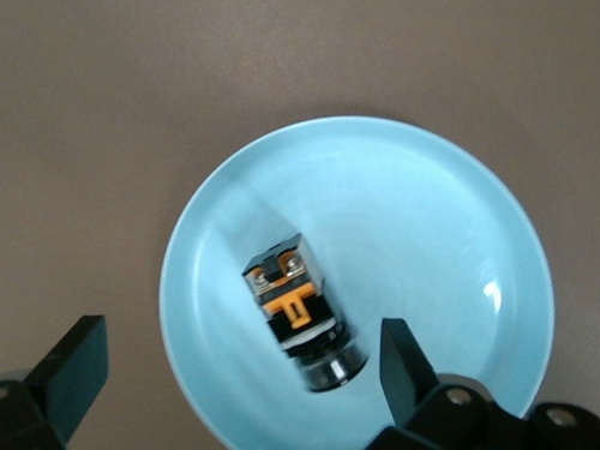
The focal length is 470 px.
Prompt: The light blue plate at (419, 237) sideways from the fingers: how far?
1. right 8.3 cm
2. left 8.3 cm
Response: 1.

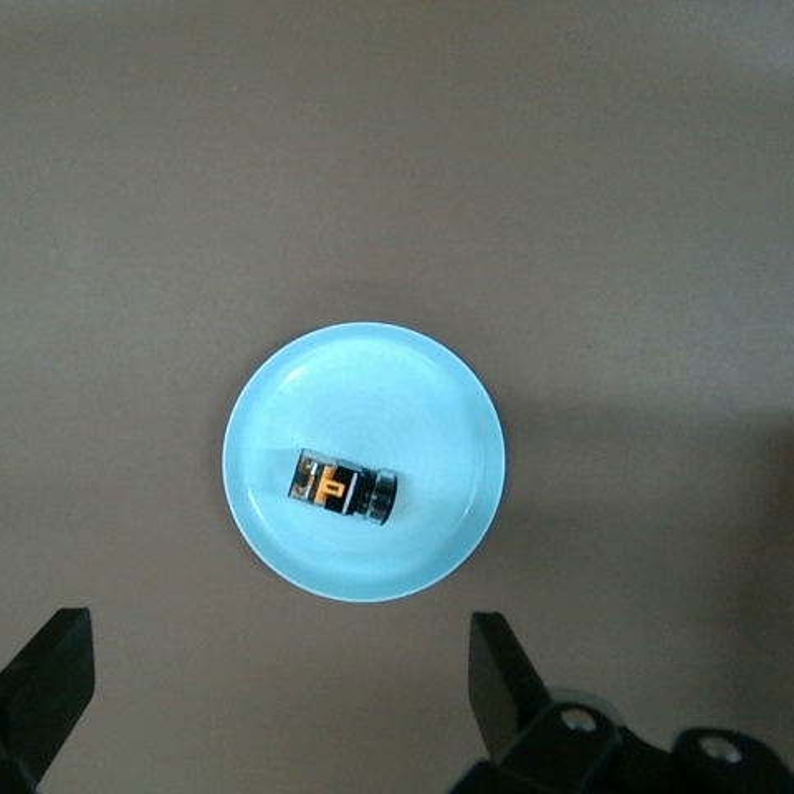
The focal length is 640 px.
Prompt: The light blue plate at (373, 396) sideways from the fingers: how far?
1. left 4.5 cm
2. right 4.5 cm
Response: 2.

